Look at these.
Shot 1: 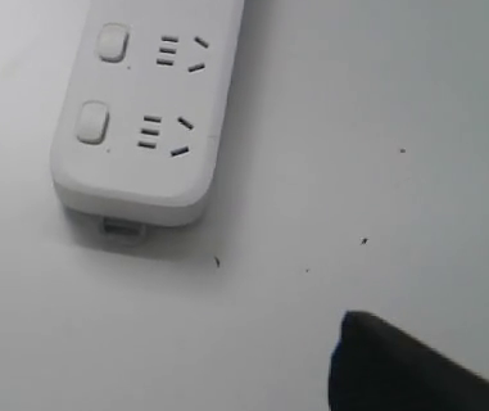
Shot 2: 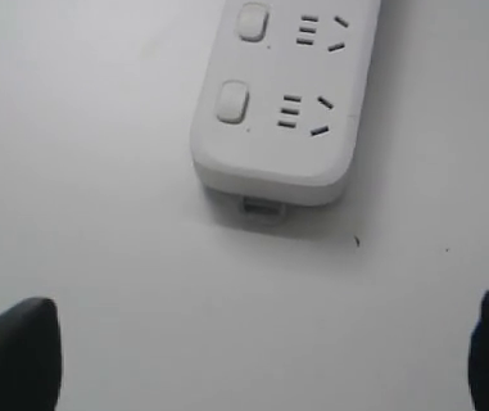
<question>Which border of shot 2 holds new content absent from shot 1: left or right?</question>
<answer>left</answer>
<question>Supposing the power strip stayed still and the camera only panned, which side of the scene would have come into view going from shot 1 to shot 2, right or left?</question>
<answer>left</answer>
